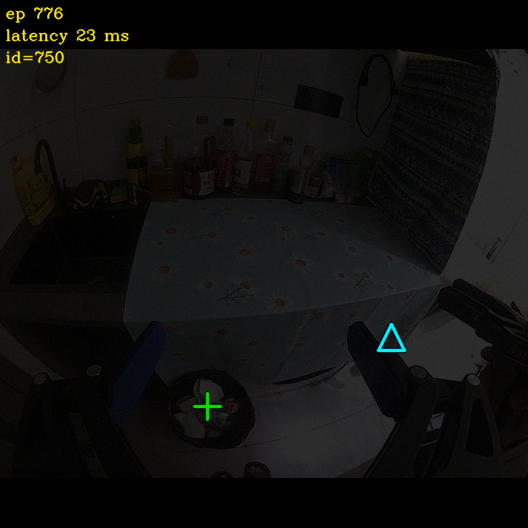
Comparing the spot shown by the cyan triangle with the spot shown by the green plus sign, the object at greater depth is the spot shown by the cyan triangle.
